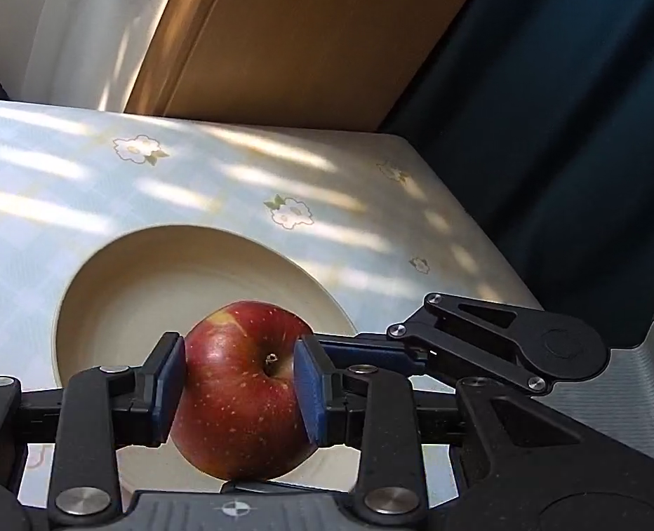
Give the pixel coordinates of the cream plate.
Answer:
[134,282]

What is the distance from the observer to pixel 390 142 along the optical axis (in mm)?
676

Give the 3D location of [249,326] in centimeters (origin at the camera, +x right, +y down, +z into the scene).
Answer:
(-2.5, 2.0, 16.7)

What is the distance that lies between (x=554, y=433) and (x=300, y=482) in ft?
0.716

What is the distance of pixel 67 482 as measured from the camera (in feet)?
0.205

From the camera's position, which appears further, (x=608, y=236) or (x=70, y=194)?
(x=608, y=236)

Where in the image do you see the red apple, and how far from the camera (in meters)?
[243, 388], 0.150 meters

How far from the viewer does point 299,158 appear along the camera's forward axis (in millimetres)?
518

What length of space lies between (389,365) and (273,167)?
12.25 inches

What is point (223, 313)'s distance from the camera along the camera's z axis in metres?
0.171

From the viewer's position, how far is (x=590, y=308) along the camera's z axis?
2.086 feet

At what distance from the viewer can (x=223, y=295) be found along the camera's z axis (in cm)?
33.8

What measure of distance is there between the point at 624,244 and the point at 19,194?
0.650 m

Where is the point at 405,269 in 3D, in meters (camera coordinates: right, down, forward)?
(0.073, 0.004, 0.485)

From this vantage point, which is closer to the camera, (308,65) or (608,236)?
(308,65)

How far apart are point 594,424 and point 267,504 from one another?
0.505 feet

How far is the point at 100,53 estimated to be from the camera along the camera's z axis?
1.988 feet

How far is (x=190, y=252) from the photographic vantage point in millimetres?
329

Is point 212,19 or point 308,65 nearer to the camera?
point 212,19
